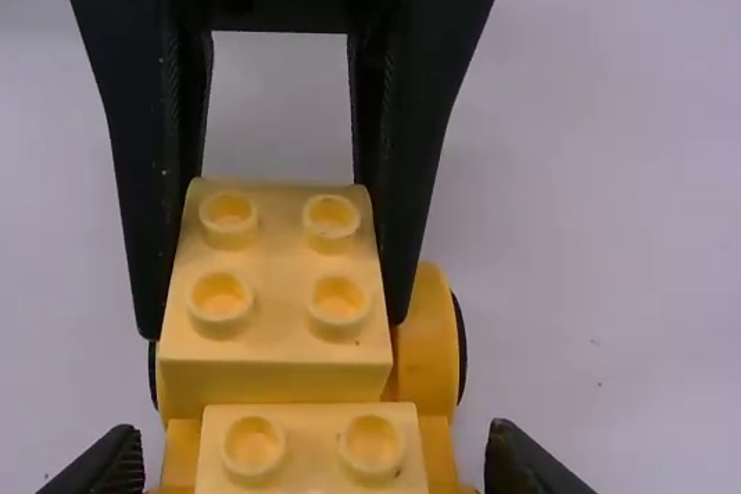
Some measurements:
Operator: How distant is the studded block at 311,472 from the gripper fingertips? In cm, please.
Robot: 2.4 cm.
